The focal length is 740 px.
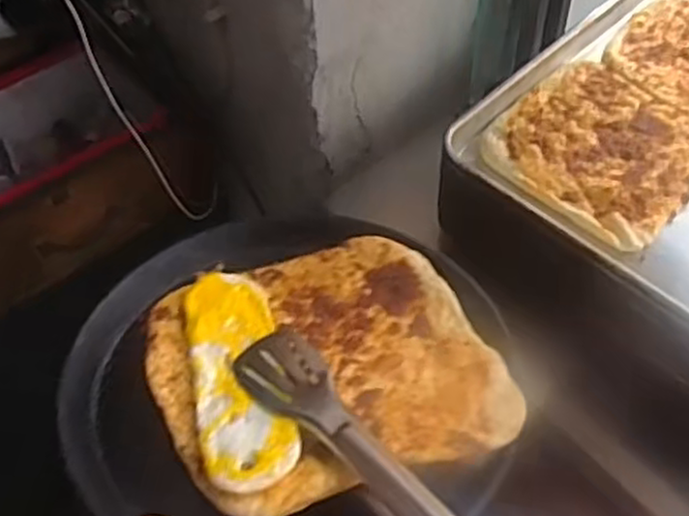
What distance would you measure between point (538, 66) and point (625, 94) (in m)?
0.089

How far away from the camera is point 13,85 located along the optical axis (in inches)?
35.48

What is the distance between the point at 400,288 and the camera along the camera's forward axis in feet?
1.580

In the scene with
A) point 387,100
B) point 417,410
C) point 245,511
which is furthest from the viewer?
point 387,100

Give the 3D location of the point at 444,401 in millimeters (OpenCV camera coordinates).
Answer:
(56, 80, 415)

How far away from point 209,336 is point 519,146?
0.357 metres

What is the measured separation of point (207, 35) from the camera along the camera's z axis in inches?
31.08

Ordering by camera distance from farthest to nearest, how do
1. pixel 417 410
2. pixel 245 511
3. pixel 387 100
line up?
pixel 387 100 > pixel 417 410 > pixel 245 511

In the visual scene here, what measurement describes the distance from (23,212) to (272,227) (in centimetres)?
30.8

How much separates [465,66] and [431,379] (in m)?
0.499

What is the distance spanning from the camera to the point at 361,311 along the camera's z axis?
47.4 centimetres

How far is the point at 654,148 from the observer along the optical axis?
0.659 metres

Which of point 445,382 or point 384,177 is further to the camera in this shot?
point 384,177

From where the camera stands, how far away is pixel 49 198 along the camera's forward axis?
78.9cm

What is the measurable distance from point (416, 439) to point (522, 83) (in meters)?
0.437

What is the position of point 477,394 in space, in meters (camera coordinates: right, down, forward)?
(0.075, 0.077, 0.416)

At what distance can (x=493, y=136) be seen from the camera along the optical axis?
0.678 meters

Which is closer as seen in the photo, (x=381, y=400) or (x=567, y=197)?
(x=381, y=400)

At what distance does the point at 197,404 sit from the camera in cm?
41.7

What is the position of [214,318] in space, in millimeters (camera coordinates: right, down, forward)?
(-79, 36, 461)

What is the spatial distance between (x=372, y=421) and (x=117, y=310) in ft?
0.585

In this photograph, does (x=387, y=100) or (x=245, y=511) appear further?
(x=387, y=100)

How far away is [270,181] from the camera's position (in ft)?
2.905
